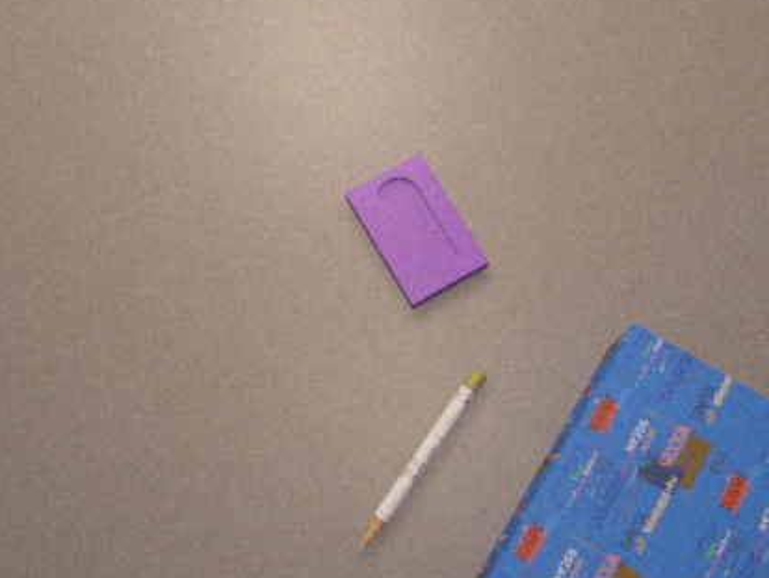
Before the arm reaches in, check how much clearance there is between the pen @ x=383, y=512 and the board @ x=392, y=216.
5.2 cm
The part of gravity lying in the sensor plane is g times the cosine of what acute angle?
73°
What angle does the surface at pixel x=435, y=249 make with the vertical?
90°
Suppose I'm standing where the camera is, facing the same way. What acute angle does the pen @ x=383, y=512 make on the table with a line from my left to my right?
55°
